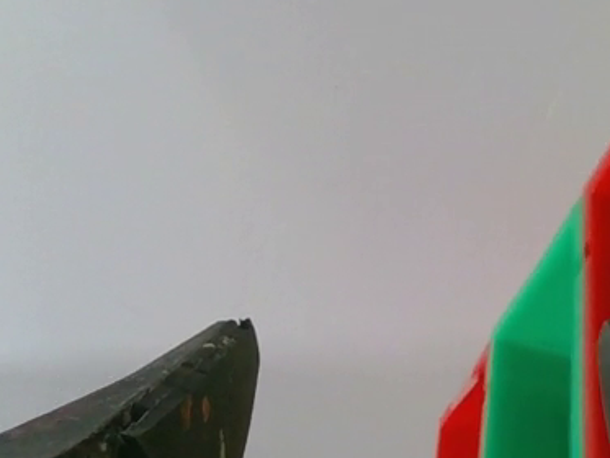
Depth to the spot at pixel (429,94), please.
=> Around 40.6 cm.
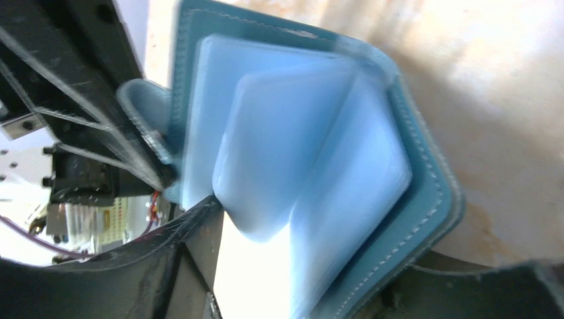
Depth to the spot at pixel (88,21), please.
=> Around 12.5 cm.
